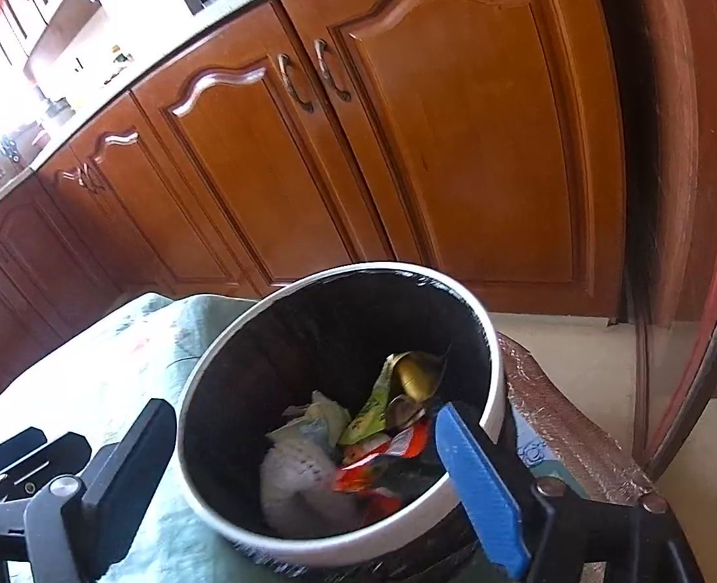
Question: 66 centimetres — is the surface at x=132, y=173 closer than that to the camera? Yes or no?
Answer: No

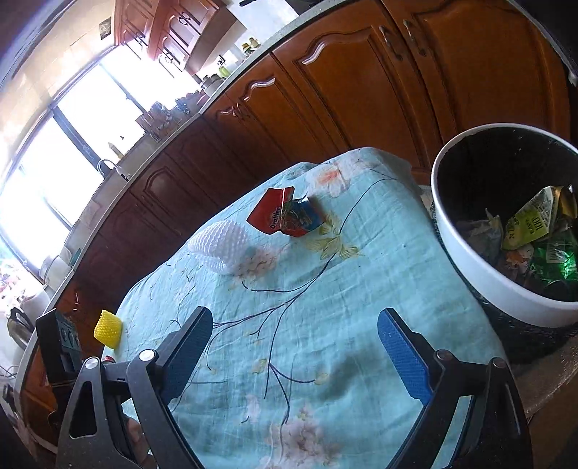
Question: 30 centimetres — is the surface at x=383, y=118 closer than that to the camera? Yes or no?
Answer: No

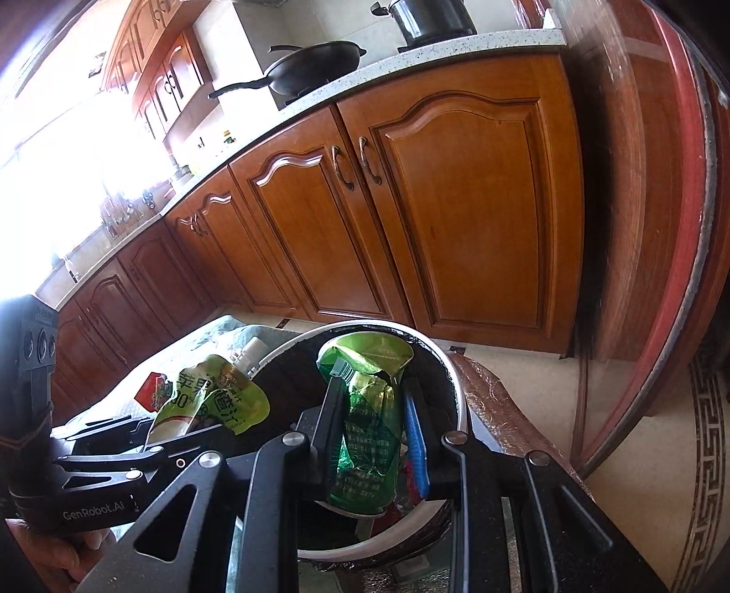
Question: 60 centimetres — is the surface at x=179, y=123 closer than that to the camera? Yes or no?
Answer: No

